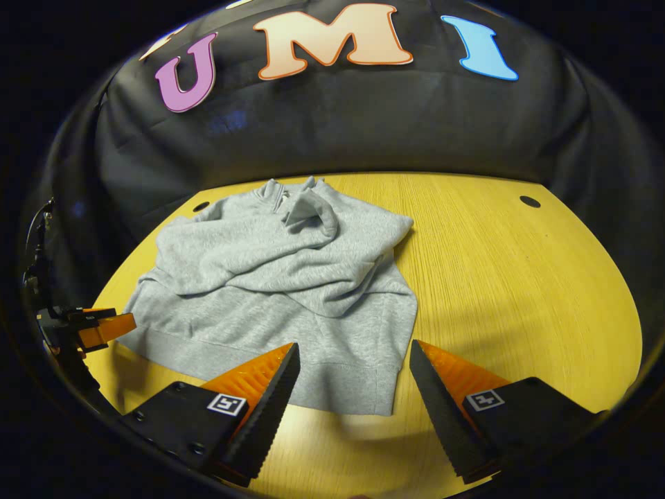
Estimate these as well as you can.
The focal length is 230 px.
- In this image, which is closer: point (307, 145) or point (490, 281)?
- point (490, 281)
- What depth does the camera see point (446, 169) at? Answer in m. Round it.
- 0.52 metres
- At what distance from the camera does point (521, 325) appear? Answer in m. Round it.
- 0.17 metres
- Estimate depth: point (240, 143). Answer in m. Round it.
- 0.53 metres
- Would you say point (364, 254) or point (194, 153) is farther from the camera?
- point (194, 153)
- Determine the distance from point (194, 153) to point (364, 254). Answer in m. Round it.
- 0.66 metres
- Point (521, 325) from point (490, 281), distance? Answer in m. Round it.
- 0.08 metres
